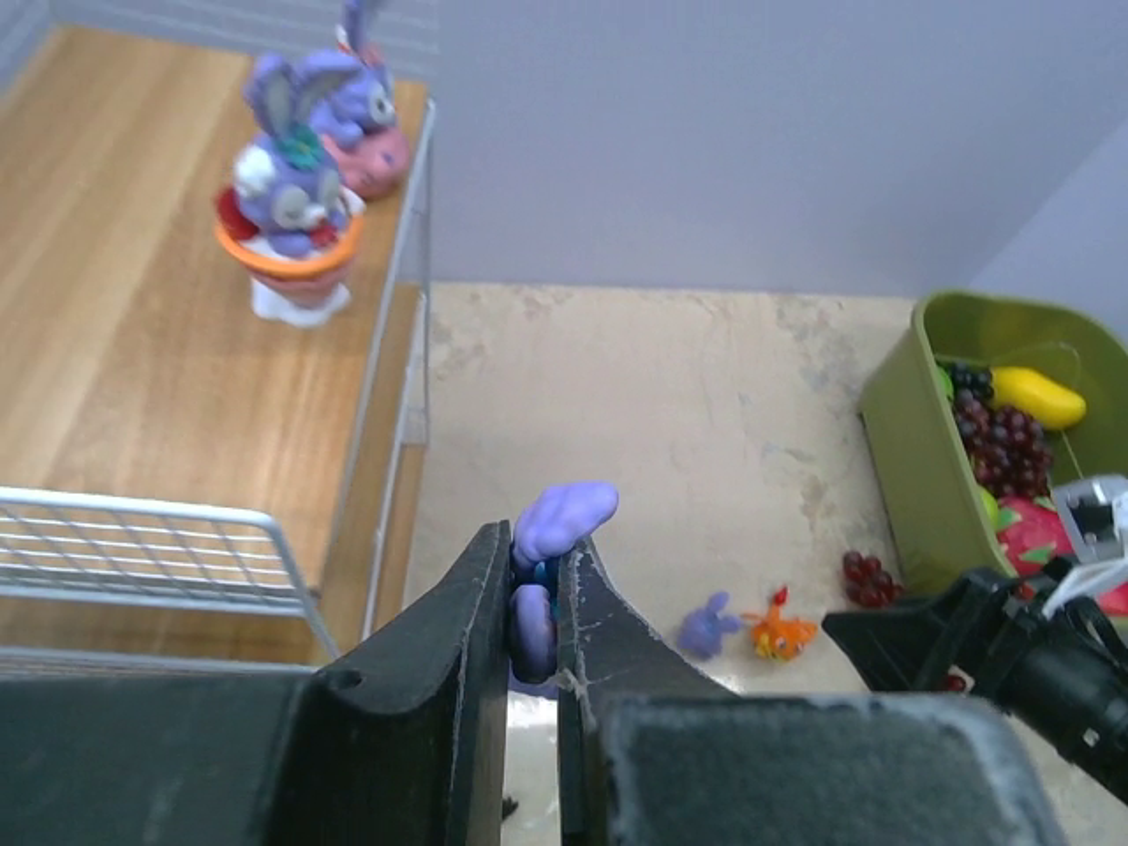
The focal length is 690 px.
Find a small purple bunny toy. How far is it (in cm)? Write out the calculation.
Pixel: (288, 177)
Endpoints: (286, 256), (300, 61)
Size in the image = √((300 − 286)² + (256 − 61)²) = 196 px
Actual size ≈ 6.3 cm
Distance from the camera = focal length × actual size / size in the image = 690 × 6.3 / 196 = 22.2 cm
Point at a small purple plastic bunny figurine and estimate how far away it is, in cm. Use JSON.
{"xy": [358, 110], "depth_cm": 28.7}
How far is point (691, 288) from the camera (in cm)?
92.9
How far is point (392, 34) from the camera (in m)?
0.361
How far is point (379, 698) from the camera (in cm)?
6.4
